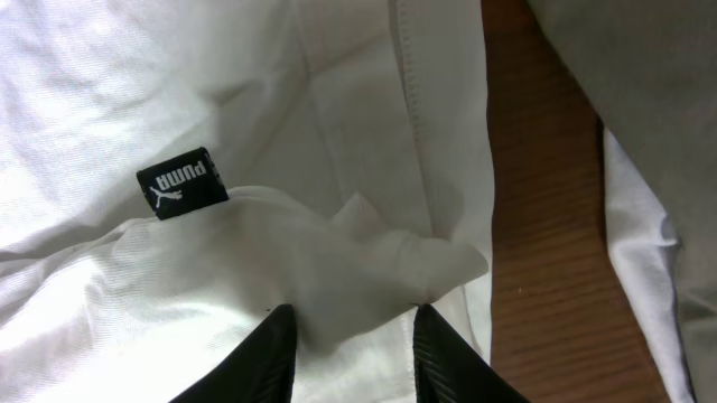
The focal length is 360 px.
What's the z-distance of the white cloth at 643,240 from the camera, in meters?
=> 0.113 m
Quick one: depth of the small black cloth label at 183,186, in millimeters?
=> 106 mm
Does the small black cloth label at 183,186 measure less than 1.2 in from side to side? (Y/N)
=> Y
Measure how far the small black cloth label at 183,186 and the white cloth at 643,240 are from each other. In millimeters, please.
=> 142 mm
